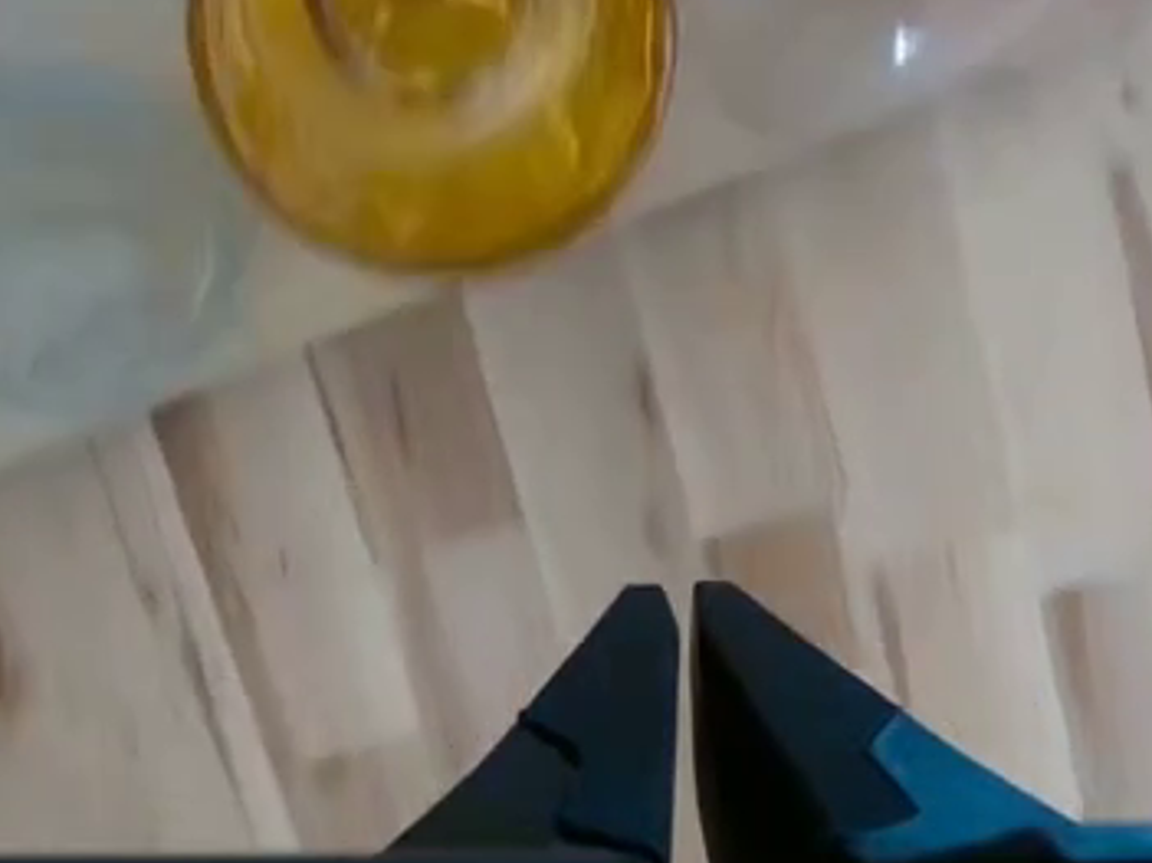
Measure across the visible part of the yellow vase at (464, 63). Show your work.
Physical size ≈ 6.8 cm
Edge pixels: (195, 63), (667, 63)
Apparent size = 667 − 195 = 472 px
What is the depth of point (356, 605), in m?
0.29
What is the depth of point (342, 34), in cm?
13.7
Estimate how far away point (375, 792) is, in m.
0.30
